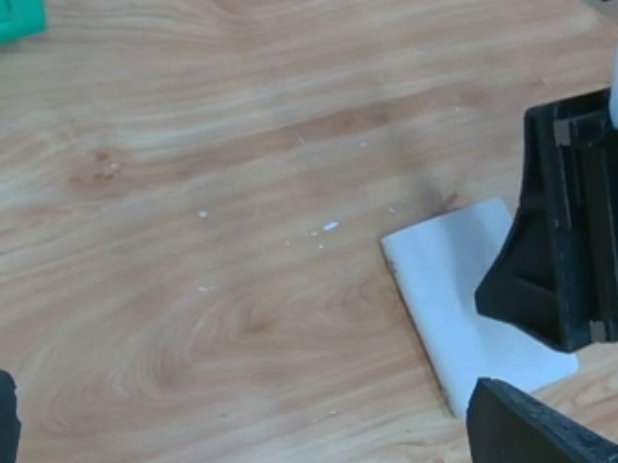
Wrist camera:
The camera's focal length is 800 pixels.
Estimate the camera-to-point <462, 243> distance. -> 0.45 m
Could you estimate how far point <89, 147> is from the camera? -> 0.40 m
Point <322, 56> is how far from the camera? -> 0.47 m
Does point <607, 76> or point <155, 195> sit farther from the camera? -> point <607, 76>
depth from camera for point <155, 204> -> 0.40 m
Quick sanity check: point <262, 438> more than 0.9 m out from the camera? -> no
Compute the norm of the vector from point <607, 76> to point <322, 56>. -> 0.20 m
